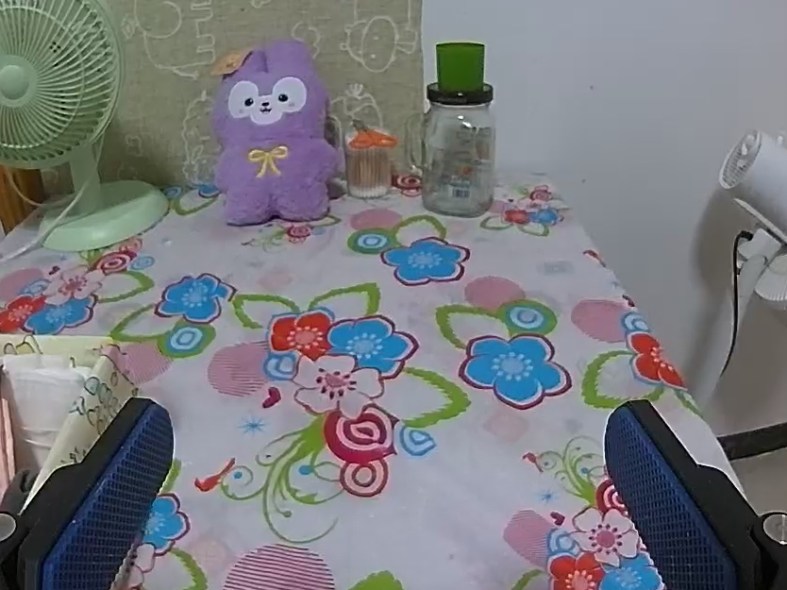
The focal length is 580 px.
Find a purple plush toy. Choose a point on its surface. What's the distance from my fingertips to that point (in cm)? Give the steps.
Where the fingertips would meet: pixel (391, 407), depth ≈ 12.9 cm
Purple plush toy: pixel (274, 164), depth ≈ 62.6 cm
Ahead = object depth - fingertip depth = 62.6 - 12.9 = 49.7 cm
Right of the fingertips ≈ -12.4 cm
Down from the fingertips ≈ -12.6 cm
Distance = √(ahead² + right² + down²) = √(49.7² + (-12.4)² + (-12.6)²) = 52.8 cm
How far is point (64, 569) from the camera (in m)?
0.064
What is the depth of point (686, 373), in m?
0.963
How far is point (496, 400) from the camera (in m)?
0.385
